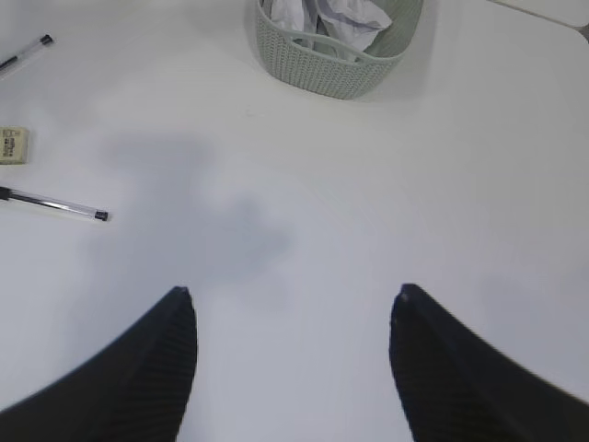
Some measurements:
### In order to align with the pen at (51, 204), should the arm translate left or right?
Left.

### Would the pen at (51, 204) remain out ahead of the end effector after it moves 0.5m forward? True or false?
False.

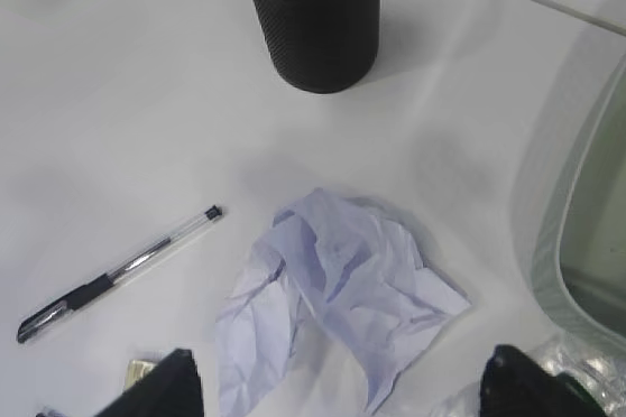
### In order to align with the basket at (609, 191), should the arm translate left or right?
Right.

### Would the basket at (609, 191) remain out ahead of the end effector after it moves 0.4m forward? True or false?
False.

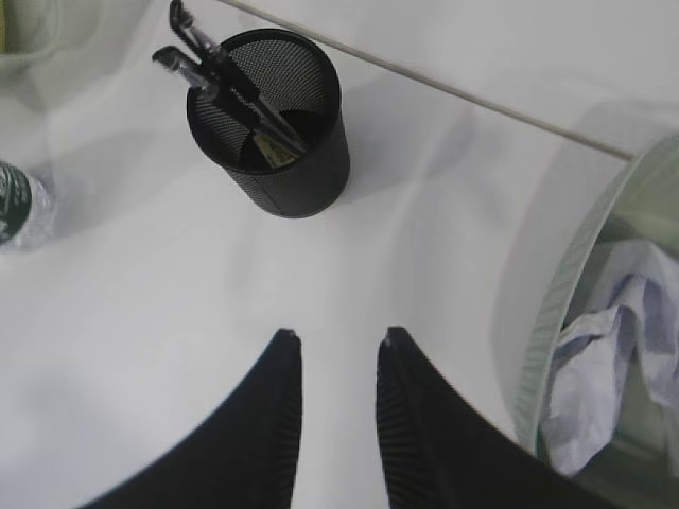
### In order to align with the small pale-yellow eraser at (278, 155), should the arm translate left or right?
Left.

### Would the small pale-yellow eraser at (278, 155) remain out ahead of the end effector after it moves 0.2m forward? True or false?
True.

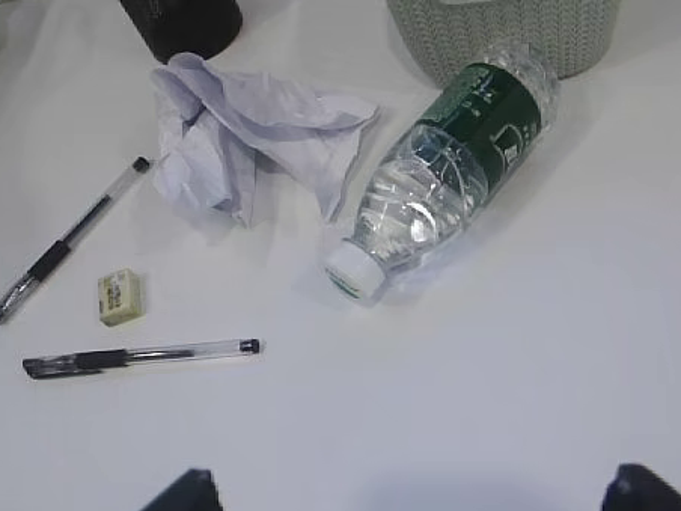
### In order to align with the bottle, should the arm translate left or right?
Right.

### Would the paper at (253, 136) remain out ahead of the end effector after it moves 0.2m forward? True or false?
True.

